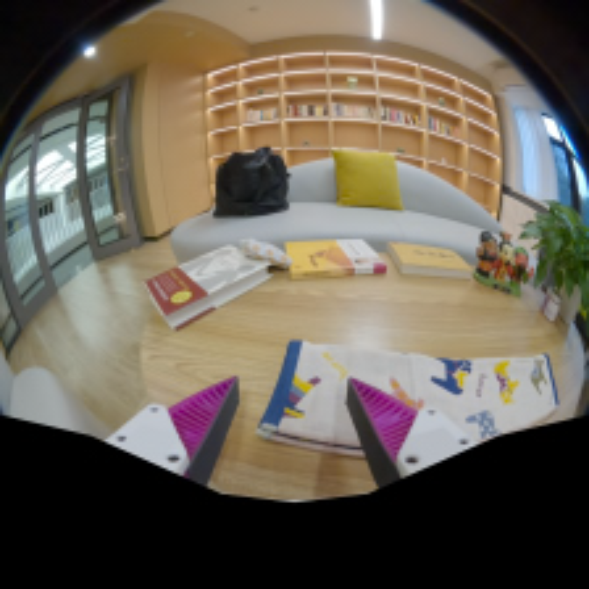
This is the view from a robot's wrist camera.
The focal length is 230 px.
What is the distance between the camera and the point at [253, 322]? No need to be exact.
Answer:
13 inches
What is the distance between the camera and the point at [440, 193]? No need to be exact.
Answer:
46 inches
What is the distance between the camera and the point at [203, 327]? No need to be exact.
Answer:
13 inches
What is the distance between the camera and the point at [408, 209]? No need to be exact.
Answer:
49 inches
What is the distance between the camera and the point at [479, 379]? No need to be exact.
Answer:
8 inches
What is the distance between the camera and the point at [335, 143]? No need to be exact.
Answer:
90 inches
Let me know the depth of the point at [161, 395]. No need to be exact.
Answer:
9 inches
